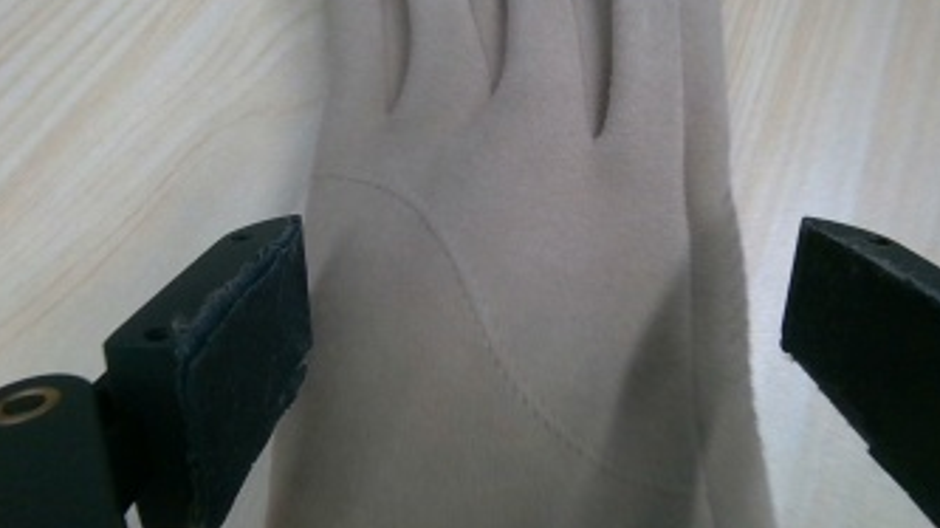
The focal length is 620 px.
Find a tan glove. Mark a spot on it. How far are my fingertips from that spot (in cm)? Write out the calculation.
Where the fingertips would meet: pixel (546, 252), depth ≈ 11.4 cm
Tan glove: pixel (520, 416), depth ≈ 11.3 cm
Forward = object depth - fingertip depth = 11.3 - 11.4 = -0.1 cm
Right of the fingertips ≈ -0.5 cm
Down from the fingertips ≈ 3.0 cm
Total distance = √(forward² + right² + down²) = √((-0.1)² + (-0.5)² + 3.0²) = 3.0 cm
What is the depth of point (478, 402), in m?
0.114
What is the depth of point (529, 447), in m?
0.111
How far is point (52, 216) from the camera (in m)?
0.137
